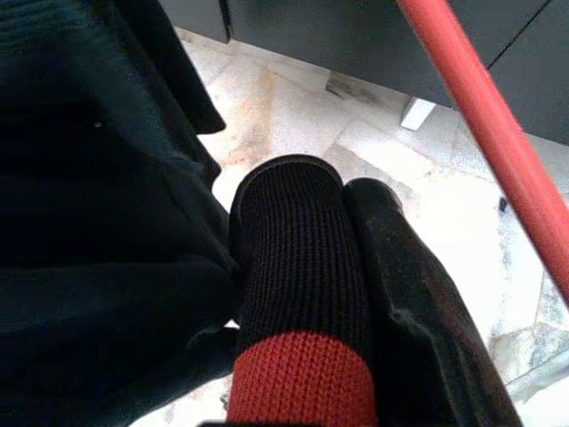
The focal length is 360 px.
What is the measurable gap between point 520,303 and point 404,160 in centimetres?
36.6

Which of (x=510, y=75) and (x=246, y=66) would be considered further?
(x=246, y=66)

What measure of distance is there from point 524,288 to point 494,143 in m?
0.811

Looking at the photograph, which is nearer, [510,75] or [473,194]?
[510,75]

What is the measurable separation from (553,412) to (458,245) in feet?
1.118

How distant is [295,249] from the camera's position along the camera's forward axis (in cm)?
6.0

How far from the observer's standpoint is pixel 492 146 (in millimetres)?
61

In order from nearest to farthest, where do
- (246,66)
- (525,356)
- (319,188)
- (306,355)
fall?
(306,355) < (319,188) < (525,356) < (246,66)

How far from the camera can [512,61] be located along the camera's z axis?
434mm

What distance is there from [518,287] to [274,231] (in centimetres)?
81.9

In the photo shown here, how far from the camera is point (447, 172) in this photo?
2.536 ft

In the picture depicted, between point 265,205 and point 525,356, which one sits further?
point 525,356

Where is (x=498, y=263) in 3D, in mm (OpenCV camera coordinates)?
(436, 114, 727)

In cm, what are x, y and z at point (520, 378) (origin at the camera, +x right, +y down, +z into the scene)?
(44.4, 32.1, 67.1)

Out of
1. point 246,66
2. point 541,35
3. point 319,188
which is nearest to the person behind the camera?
point 319,188

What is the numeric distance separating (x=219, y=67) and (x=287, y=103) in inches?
7.22

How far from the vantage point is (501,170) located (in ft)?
0.200

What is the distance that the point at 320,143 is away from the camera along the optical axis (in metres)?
0.791

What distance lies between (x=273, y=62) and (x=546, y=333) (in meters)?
0.801

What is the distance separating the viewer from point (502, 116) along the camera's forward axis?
2.38 inches

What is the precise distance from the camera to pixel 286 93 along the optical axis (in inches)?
32.27

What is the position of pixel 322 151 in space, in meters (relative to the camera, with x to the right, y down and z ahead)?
(0.084, -0.122, 0.786)

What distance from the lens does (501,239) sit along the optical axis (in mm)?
738
